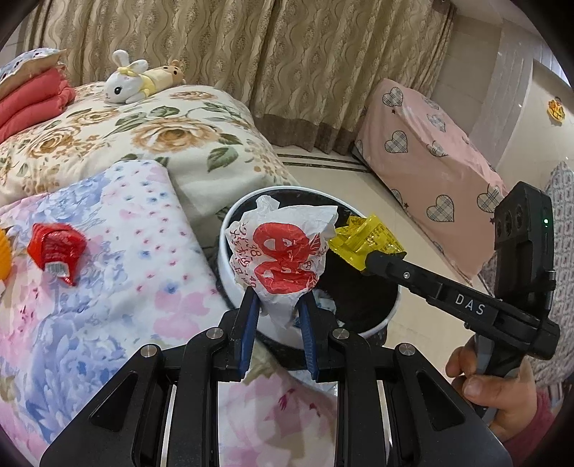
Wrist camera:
(1) Which of the two, the yellow wrapper at pixel (369, 240) or the pink heart-print cover at pixel (430, 151), is further from the camera?
Solution: The pink heart-print cover is farther.
(2) So how far away from us is the point at (397, 211) in this picture?
Solution: About 139.1 centimetres.
(3) Compute the depth of the point at (392, 185) in camera coordinates.
Solution: Looks like 144.9 centimetres.
(4) Looking at this photo, what's the depth of the point at (355, 64)?
Solution: 117.1 centimetres, roughly.
(5) Find the real distance, not the image one, between the yellow wrapper at pixel (369, 240) and the pink heart-print cover at pixel (430, 151).
Solution: Around 141.7 centimetres.
